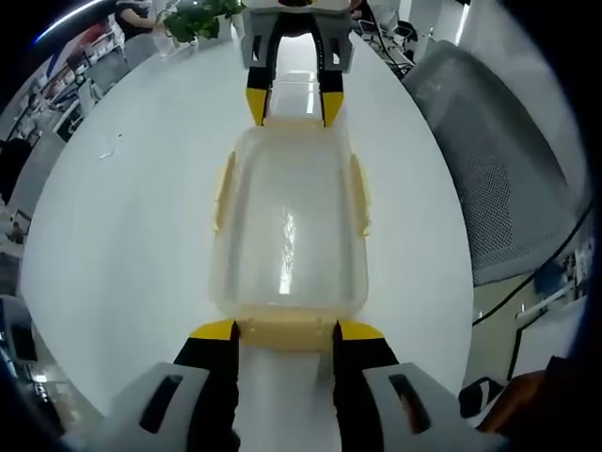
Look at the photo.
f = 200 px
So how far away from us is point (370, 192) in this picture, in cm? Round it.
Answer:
About 20 centimeters.
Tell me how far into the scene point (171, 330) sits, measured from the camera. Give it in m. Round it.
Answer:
Approximately 0.15 meters.
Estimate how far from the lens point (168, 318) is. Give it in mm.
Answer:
150 millimeters or so.
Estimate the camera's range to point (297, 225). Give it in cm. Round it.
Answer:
Looks like 15 centimeters.
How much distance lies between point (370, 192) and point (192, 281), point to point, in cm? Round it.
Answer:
20 centimeters
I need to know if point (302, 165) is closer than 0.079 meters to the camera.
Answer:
no
